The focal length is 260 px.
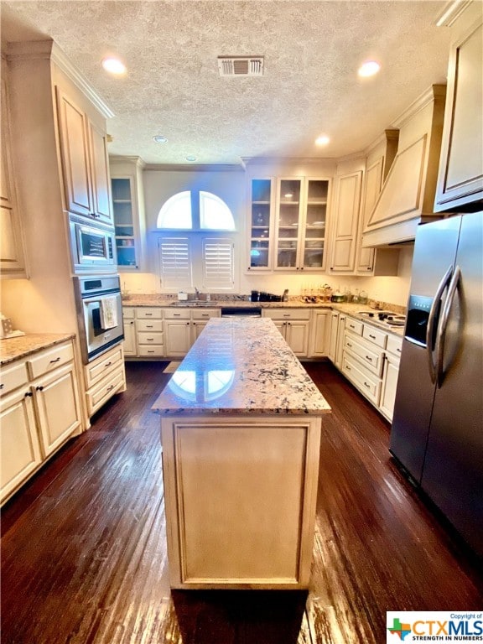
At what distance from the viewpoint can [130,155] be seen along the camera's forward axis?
3.71m

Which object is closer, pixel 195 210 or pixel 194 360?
pixel 194 360

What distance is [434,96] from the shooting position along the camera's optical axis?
215cm

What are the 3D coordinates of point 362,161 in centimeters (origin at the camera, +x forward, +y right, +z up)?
(348, 160, 212)

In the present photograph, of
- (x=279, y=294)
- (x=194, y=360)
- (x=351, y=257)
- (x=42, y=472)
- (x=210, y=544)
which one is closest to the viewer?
(x=210, y=544)

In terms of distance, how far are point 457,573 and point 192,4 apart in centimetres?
331

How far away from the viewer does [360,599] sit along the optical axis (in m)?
1.17

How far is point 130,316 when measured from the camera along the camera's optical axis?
3904 mm

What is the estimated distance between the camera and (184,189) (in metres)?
4.20

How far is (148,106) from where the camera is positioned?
249cm

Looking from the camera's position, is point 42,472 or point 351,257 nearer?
point 42,472

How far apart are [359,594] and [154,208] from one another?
4.73 meters

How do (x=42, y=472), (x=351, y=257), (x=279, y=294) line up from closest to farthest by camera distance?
1. (x=42, y=472)
2. (x=351, y=257)
3. (x=279, y=294)

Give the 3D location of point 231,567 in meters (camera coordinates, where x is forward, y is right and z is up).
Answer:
(1.18, -0.05, -1.10)

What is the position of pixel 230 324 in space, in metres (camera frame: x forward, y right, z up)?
(2.41, -0.10, -0.03)

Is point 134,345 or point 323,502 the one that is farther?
point 134,345

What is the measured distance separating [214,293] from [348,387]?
254 cm

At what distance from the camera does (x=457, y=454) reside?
142cm

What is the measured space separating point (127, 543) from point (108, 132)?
380 centimetres

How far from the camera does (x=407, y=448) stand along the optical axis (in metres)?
1.85

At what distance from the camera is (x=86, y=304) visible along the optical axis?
7.29 feet

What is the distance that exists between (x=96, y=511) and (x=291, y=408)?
1.48 m

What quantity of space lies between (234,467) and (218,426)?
0.20m
